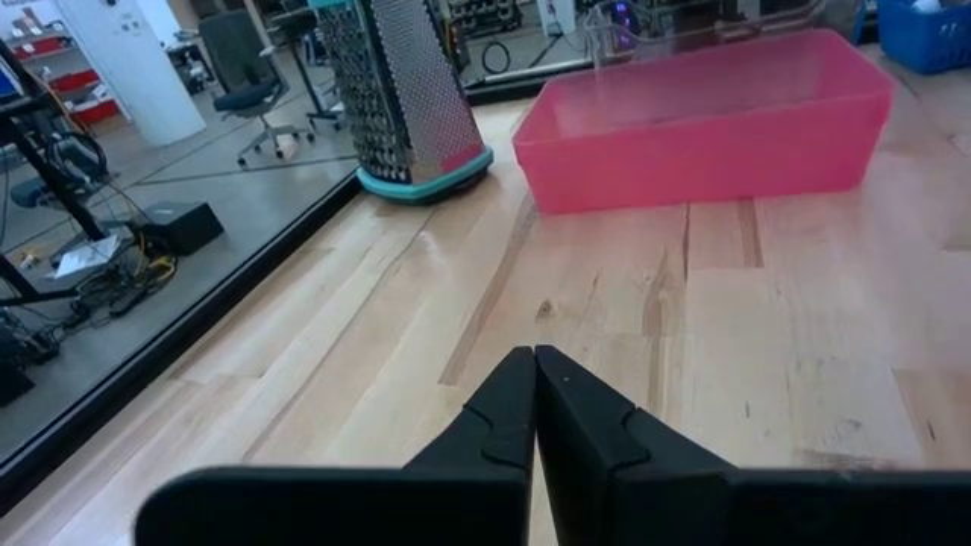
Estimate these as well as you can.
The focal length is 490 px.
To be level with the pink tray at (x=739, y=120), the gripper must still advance 9.5 in.
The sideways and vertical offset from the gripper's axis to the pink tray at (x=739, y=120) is 6.0 in to the right and 1.7 in up.
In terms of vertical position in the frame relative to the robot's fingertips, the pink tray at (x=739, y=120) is further up.
